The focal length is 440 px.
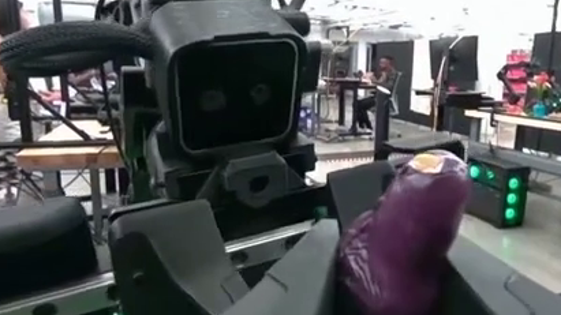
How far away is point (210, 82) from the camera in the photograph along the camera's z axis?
0.15 m

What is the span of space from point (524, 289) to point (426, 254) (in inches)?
0.73

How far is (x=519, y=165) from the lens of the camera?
3185mm

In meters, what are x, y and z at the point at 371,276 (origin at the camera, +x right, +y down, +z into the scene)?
(0.017, 0.022, 0.082)

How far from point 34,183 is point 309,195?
216.5 centimetres

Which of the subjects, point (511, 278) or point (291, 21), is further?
point (291, 21)

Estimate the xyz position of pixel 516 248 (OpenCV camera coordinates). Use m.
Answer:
(1.585, 0.613, 2.809)

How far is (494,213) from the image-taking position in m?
3.28

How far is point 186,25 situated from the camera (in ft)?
0.50

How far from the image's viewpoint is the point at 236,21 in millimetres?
156

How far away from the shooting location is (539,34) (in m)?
3.95

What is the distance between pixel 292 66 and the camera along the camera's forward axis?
0.16 m

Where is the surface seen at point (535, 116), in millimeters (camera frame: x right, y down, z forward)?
(1957, -316, 3212)

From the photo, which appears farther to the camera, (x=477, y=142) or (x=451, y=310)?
(x=477, y=142)

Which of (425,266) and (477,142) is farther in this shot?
(477,142)

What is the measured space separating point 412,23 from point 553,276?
3.65 metres

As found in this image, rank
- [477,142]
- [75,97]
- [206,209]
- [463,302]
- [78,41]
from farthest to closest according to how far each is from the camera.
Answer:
[477,142]
[75,97]
[78,41]
[206,209]
[463,302]

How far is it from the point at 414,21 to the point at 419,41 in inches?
11.88

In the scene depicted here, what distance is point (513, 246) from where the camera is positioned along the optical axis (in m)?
2.86

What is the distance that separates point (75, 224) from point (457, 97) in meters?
3.90

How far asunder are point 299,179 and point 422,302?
0.10m

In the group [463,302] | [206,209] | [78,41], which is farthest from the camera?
[78,41]

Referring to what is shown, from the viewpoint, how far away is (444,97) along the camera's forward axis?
3664 mm
